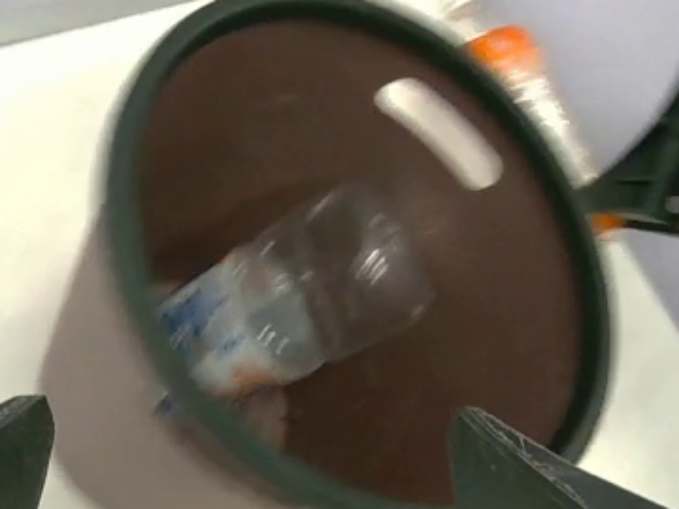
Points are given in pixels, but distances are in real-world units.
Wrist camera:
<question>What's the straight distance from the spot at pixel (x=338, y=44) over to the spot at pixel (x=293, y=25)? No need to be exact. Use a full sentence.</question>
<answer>Measured point to point, the spot at pixel (x=338, y=44) and the spot at pixel (x=293, y=25) are 2 cm apart.</answer>
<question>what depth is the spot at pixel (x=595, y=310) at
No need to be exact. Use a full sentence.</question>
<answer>The camera is separated from the spot at pixel (x=595, y=310) by 29 cm.</answer>
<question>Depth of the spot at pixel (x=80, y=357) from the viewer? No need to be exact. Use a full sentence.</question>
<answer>The spot at pixel (x=80, y=357) lies at roughly 42 cm from the camera.</answer>
